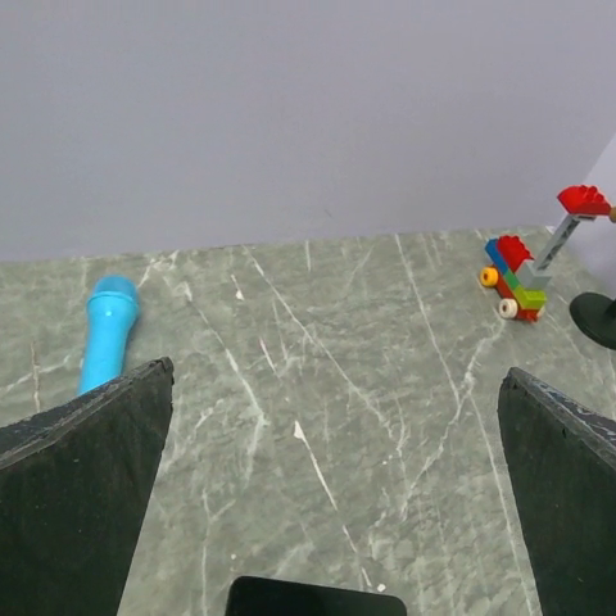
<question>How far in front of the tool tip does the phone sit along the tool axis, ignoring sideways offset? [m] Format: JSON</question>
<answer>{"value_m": 0.022}</answer>
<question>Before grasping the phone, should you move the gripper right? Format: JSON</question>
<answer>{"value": false}</answer>
